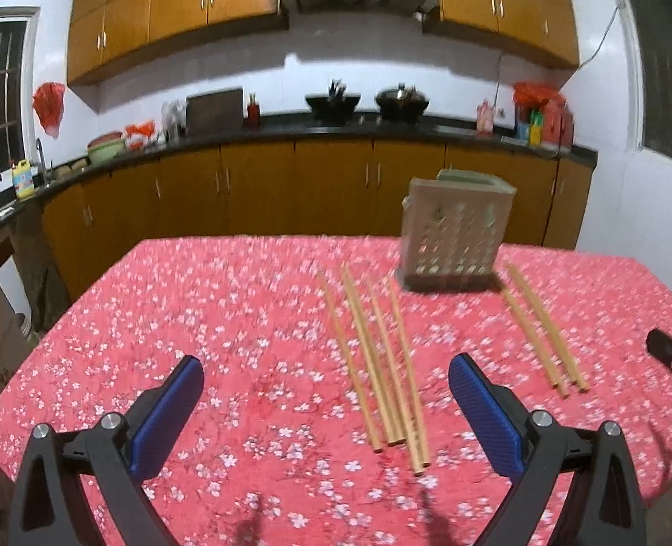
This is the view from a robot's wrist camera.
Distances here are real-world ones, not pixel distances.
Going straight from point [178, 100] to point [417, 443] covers 2.22m.
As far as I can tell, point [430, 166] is 1.39m from the camera.
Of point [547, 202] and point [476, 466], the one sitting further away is point [547, 202].
